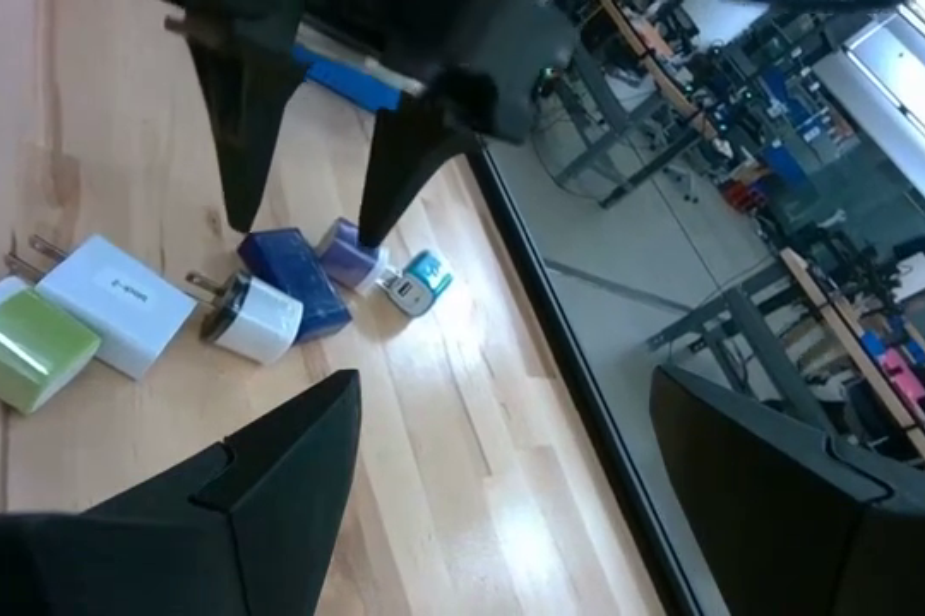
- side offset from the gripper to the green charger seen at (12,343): left: 6.1 inches
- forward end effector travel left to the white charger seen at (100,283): 4.0 inches
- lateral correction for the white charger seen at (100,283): left
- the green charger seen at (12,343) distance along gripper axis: 2.4 inches
